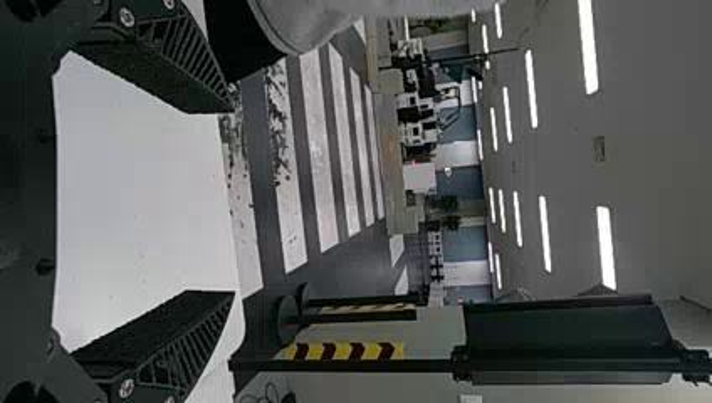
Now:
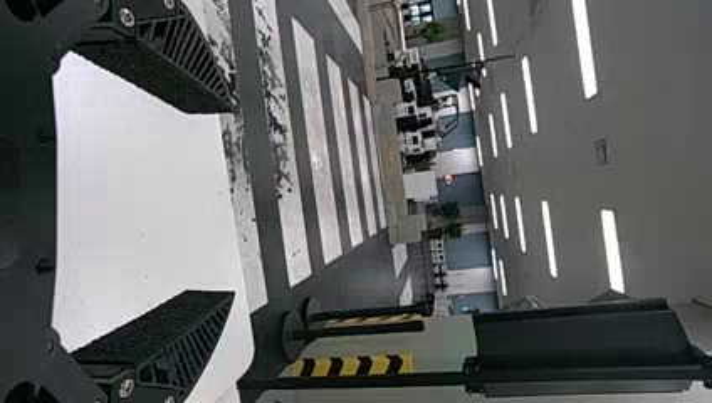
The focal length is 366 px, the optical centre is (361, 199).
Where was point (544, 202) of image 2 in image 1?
[542, 197]
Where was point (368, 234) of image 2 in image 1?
[365, 224]
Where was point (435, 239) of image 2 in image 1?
[433, 231]
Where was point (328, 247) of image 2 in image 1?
[324, 236]
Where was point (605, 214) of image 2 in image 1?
[600, 211]
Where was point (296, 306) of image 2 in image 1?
[291, 291]
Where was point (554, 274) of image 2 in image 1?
[549, 268]
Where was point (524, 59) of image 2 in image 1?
[528, 53]
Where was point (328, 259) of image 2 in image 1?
[324, 247]
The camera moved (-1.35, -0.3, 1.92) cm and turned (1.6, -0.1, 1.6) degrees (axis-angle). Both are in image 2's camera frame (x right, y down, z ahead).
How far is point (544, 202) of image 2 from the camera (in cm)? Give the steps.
Same point in image 1: (542, 197)
Lens distortion: small
Corrected for the turn = (542, 197) rotated by (-1.6, 0.1, -1.6) degrees = (543, 202)
Disparity in x = 543 - 544 = -1 px, too small to triangulate
Depth by eye ≈ 601.7 cm
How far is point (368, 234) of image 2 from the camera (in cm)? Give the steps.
Same point in image 1: (365, 224)
Lens distortion: small
Corrected for the turn = (365, 224) rotated by (-1.6, 0.1, -1.6) degrees = (366, 234)
Disparity in x = 366 - 368 = -2 px, too small to triangulate
Depth by eye ≈ 504.2 cm
